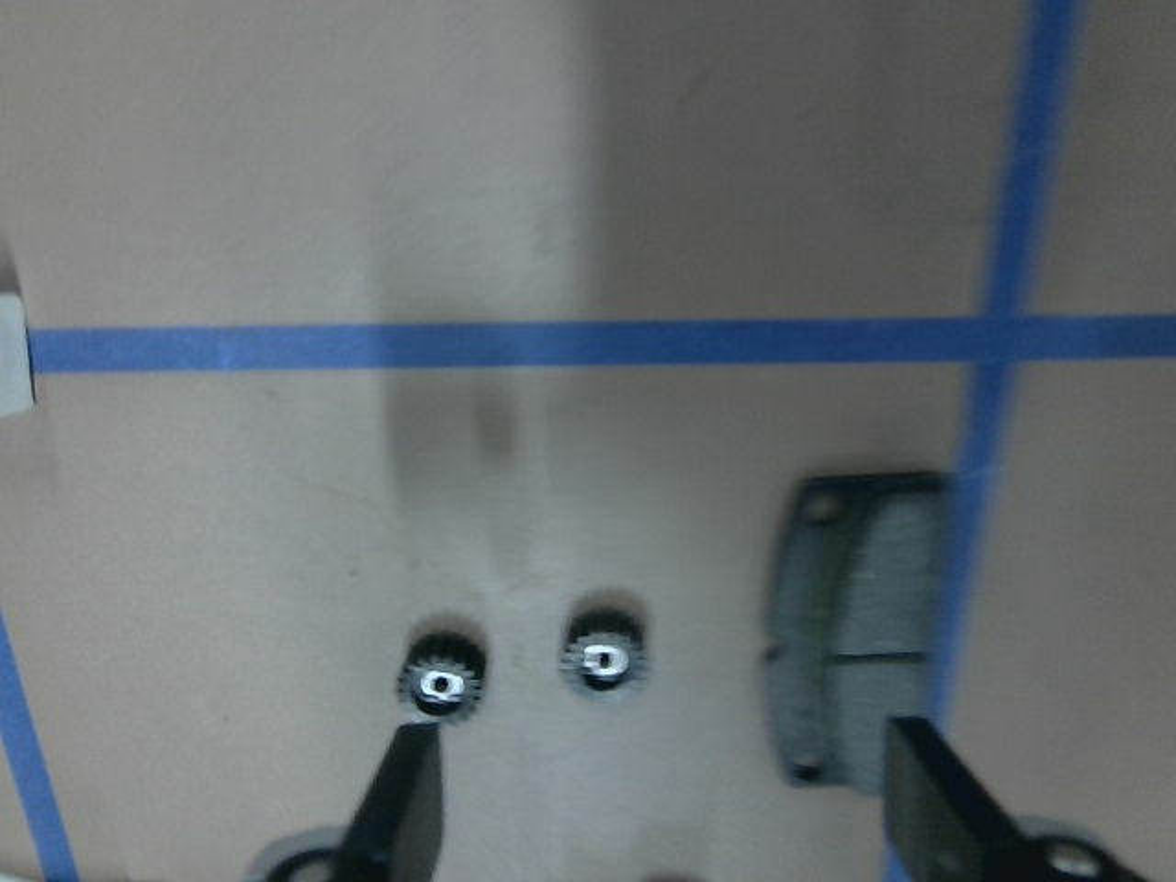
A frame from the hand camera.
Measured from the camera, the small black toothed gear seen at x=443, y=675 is 9 in away.
